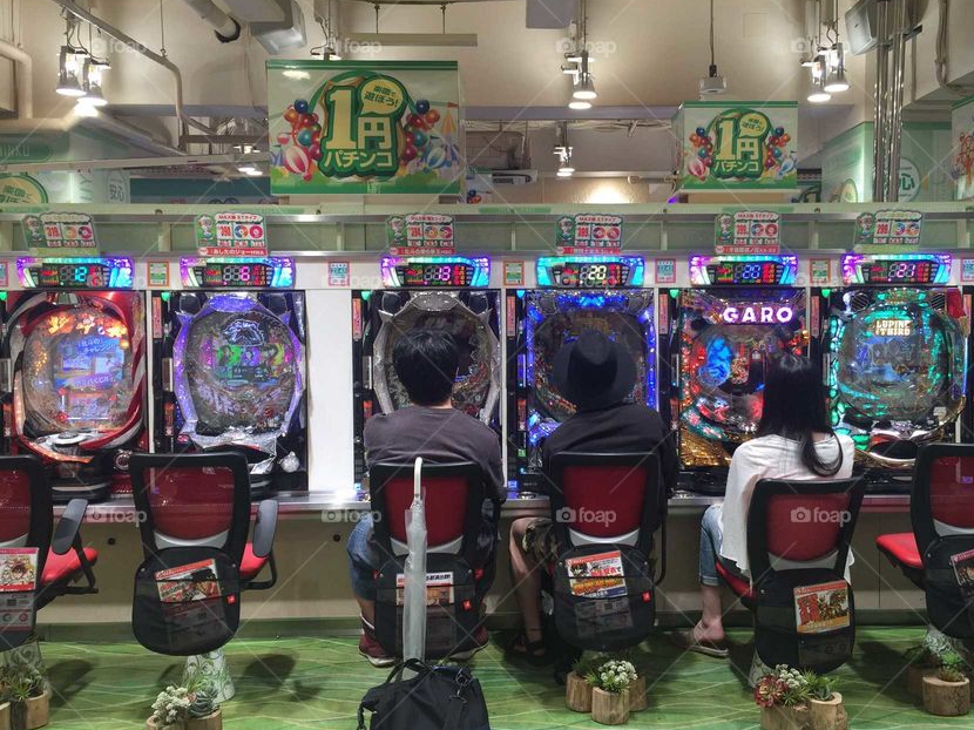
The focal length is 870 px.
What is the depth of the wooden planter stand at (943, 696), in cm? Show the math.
Edge pixels: (921, 696), (970, 696)
Real span: about 17.6 cm
Span in the image = 970 - 921 = 49 px
Depth = focal length * real span / span in the image = 870 * 17.6 / 49 = 312.5 cm
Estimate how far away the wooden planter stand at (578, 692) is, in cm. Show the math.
Edge pixels: (575, 671), (575, 712)
Real span: about 14.6 cm
Span in the image = 712 - 671 = 41 px
Depth = focal length * real span / span in the image = 870 * 14.6 / 41 = 309.8 cm
